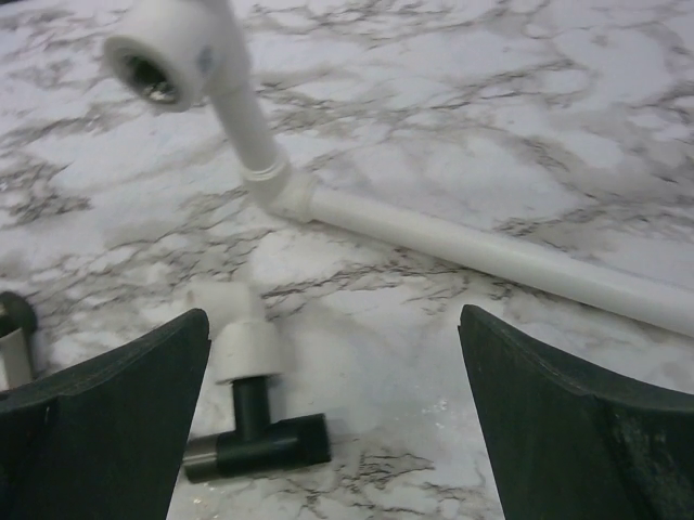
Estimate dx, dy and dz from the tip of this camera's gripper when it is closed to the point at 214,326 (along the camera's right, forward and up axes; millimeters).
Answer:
(-68, 81, -15)

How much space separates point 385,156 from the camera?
325mm

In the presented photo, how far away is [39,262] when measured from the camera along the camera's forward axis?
312 millimetres

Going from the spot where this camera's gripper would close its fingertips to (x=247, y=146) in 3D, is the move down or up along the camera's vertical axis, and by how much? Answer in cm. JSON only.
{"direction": "up", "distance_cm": 8.7}

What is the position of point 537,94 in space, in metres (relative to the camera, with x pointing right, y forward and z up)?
(0.151, 0.340, 0.136)

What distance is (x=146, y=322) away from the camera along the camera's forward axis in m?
0.281

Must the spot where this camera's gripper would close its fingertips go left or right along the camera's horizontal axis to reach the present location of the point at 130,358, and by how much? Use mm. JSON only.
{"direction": "left", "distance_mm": 46}

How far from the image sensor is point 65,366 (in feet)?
0.895

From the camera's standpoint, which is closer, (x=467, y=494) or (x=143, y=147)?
(x=467, y=494)

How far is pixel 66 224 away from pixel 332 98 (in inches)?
9.25

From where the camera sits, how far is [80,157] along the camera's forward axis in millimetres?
358

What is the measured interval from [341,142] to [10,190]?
0.911 feet

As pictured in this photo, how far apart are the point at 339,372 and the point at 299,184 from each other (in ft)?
0.401

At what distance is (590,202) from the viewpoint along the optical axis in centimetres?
29.0

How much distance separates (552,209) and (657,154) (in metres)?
0.093

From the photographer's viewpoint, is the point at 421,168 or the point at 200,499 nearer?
the point at 200,499

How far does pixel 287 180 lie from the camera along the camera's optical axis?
10.91 inches

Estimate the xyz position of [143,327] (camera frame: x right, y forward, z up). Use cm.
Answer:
(-13.7, 28.0, -4.3)

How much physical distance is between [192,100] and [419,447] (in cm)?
20.6

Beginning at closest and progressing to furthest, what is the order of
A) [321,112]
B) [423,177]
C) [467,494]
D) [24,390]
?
[24,390]
[467,494]
[423,177]
[321,112]

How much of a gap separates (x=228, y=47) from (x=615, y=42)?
341 millimetres

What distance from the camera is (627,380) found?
82mm

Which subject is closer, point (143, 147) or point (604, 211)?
point (604, 211)

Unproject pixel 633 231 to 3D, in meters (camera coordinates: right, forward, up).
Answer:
(0.187, 0.277, 0.021)

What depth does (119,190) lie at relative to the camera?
13.27 inches

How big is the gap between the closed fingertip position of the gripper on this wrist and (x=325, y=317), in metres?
0.123

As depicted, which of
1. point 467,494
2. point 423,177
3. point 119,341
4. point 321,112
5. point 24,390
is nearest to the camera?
point 24,390
